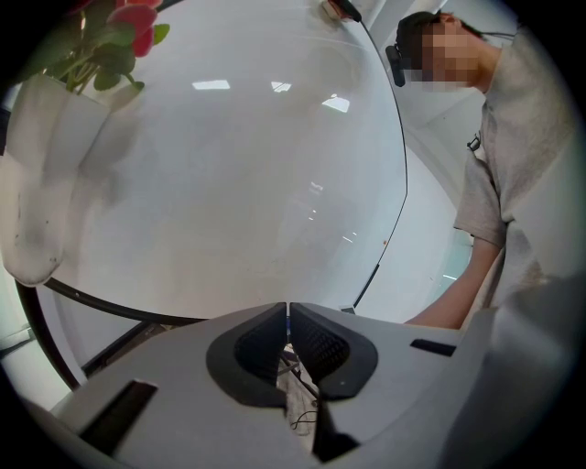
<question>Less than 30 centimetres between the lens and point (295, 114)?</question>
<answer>yep</answer>
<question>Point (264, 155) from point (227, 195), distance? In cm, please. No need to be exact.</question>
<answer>about 7 centimetres</answer>
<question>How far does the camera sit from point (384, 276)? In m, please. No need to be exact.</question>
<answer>about 1.16 metres</answer>
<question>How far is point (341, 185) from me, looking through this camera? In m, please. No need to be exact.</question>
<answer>about 0.28 metres</answer>
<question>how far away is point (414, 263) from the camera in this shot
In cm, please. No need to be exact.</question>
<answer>about 117 centimetres</answer>
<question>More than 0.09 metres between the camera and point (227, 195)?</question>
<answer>yep</answer>
